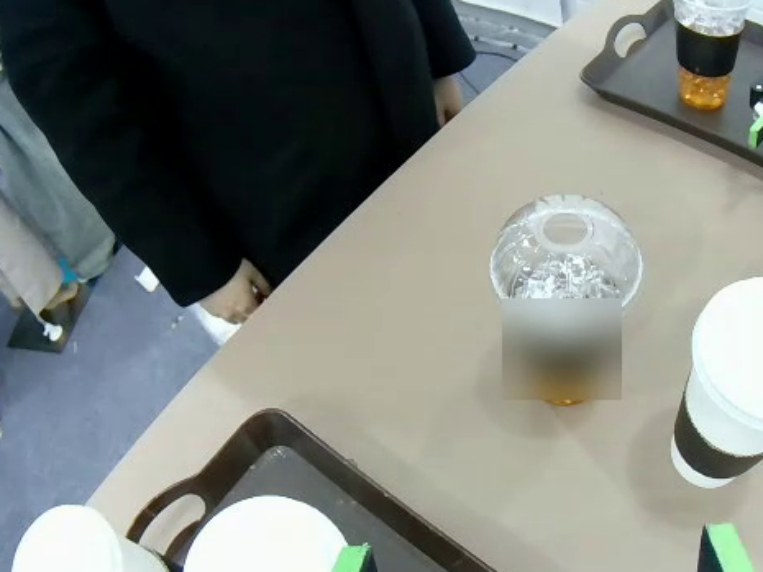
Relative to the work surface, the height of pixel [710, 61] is 7.6 centimetres.
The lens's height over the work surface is 43.3 centimetres.
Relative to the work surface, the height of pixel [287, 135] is 8.0 centimetres.
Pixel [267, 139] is 8.6 centimetres above the work surface.
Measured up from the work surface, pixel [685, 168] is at 0.0 centimetres.
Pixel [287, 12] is 19.9 centimetres above the work surface.
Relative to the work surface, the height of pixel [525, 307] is 15.0 centimetres.
